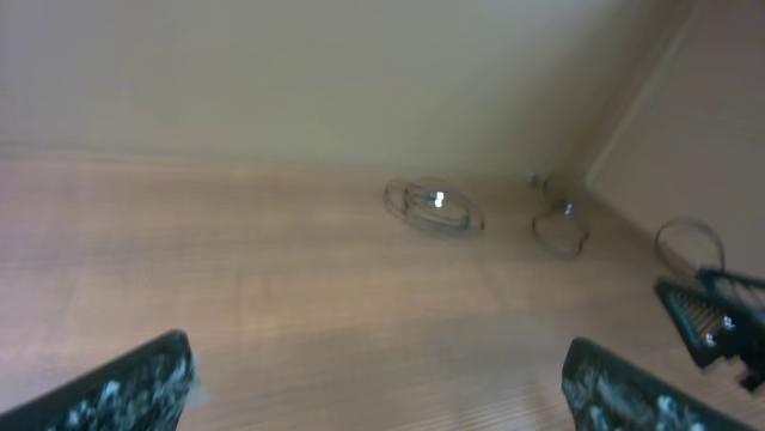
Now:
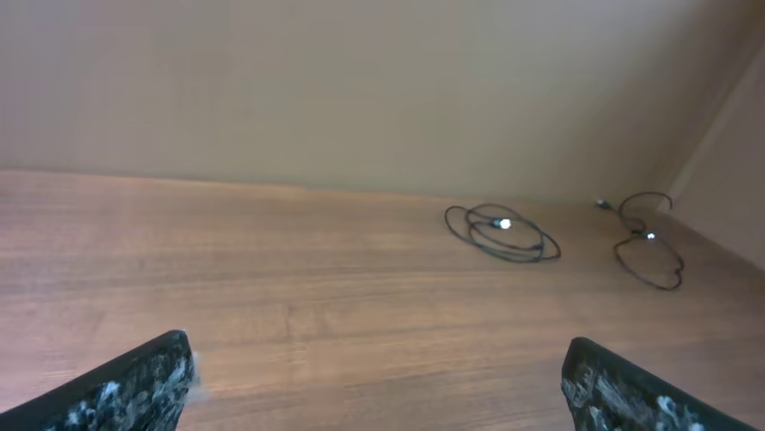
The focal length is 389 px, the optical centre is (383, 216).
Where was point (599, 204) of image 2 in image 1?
[528, 181]
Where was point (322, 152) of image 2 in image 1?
[271, 131]
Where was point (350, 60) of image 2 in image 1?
[296, 46]
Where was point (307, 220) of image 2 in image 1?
[257, 197]
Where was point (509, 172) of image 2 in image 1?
[448, 151]
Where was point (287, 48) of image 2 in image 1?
[234, 33]
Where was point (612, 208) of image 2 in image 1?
[538, 184]
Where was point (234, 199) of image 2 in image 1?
[187, 176]
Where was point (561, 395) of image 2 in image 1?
[462, 345]
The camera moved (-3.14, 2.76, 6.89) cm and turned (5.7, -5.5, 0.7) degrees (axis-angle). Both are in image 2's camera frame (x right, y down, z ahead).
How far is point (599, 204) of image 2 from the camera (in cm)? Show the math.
Match in image 1: (528, 181)
Lens distortion: small
With the camera's turn undone = (528, 181) rotated by (-5.7, 5.5, -0.7) degrees = (571, 217)
Parallax in x = 571 - 599 = -28 px
Pixels from centre = 571 - 383 = 188 px
Depth = (focal length * move right - pixels from centre * move ahead) / parallax = (389 * (-3.14) - 188 * 6.89) / (-28) = (-1221.46 - 1295.32) / (-28) = -2516.78 / (-28) = 89.9 cm
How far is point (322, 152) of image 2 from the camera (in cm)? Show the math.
Match in image 1: (271, 131)
Lens distortion: small
With the camera's turn undone = (271, 131) rotated by (-5.7, 5.5, -0.7) degrees = (311, 173)
Parallax in y = 173 - 152 = 21 px
Pixels from centre = 173 - 216 = -43 px
Depth = (focal length * move down - pixels from centre * move ahead) / parallax = (389 * 2.76 - (-43) * 6.89) / 21 = (1073.64 - (-296.27)) / 21 = 1369.91 / 21 = 65.2 cm
